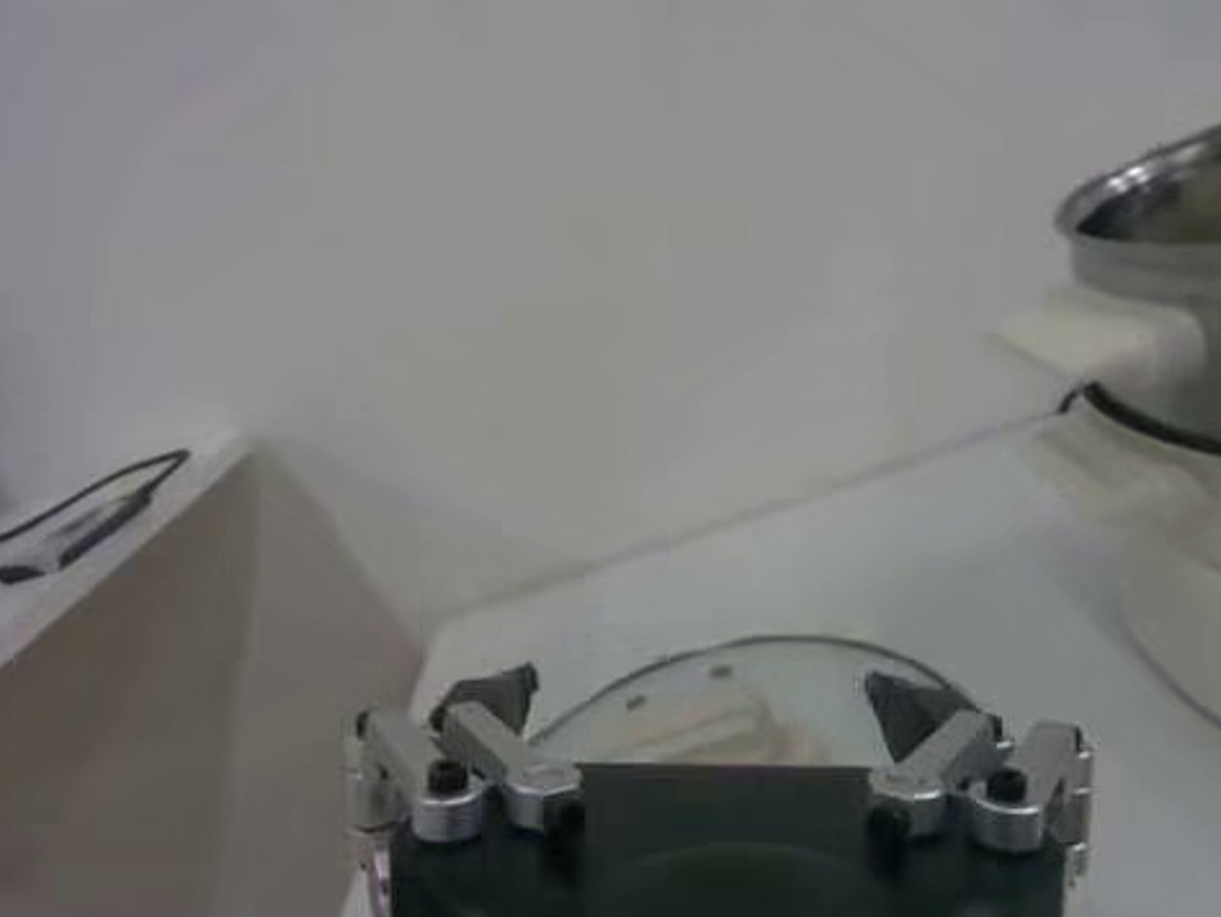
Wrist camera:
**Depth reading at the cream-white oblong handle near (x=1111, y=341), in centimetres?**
29.6 centimeters

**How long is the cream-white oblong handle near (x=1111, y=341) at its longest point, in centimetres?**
7.4 centimeters

